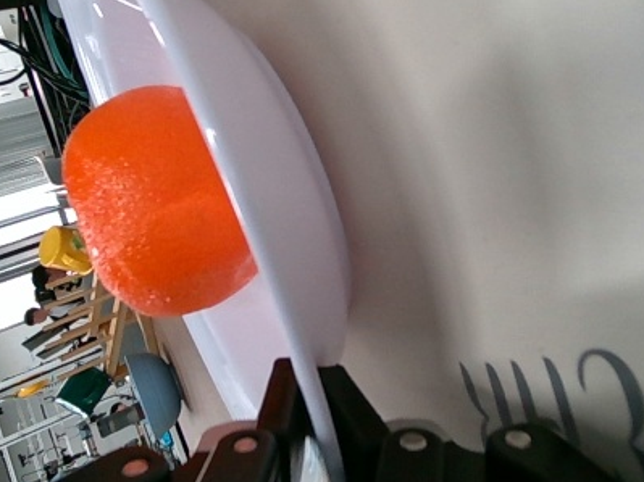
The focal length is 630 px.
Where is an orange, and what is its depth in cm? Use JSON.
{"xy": [154, 202], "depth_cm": 17.5}
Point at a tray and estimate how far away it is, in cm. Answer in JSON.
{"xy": [614, 63], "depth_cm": 8.5}
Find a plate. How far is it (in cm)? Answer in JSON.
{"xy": [260, 145], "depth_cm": 13.6}
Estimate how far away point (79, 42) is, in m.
0.254
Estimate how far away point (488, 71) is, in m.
0.108
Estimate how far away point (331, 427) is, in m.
0.119
